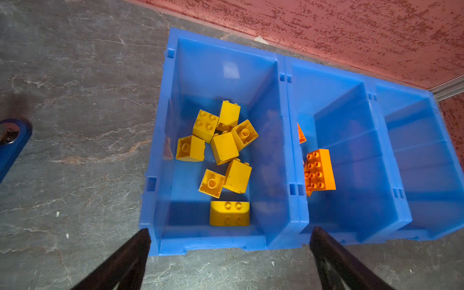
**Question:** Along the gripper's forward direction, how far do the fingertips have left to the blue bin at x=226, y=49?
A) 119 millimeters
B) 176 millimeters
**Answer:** B)

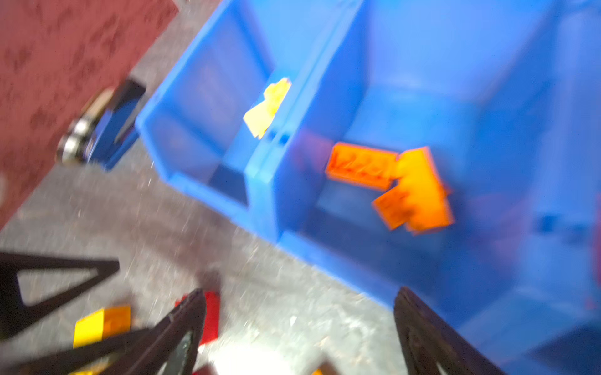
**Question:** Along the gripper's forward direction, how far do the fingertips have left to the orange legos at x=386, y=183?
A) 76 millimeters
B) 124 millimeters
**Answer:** B)

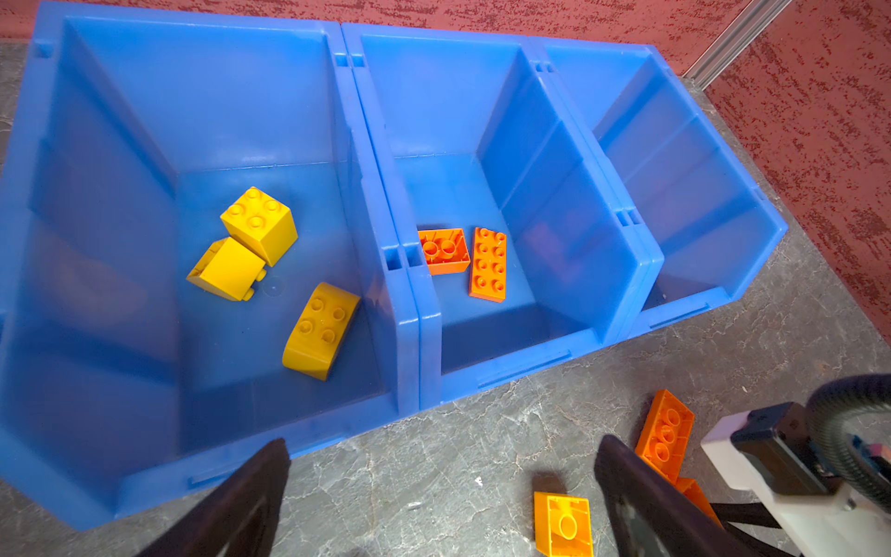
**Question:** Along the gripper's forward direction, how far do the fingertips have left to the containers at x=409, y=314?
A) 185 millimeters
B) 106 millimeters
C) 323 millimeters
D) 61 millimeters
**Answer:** D)

